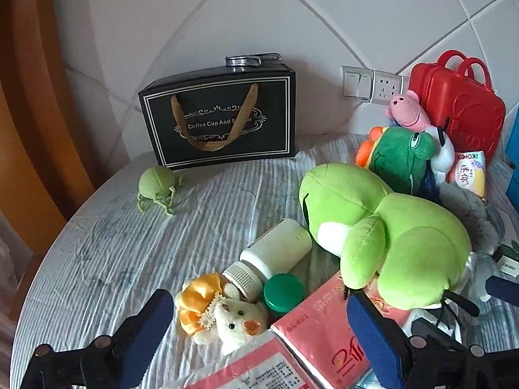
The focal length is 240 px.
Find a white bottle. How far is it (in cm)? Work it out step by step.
Position in the image: (281, 247)
Opposite edges: (255, 240), (282, 273)
Size in the image = sqrt((282 - 255)**2 + (273 - 240)**2) = 43 px
Physical size ~ 4.6 cm
Distance = focal length * physical size / size in the image = 240 * 4.6 / 43 = 25.7 cm
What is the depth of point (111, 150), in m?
0.52
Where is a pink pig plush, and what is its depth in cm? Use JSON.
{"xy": [404, 109], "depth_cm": 31.2}
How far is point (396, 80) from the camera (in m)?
0.42
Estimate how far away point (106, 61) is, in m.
0.35
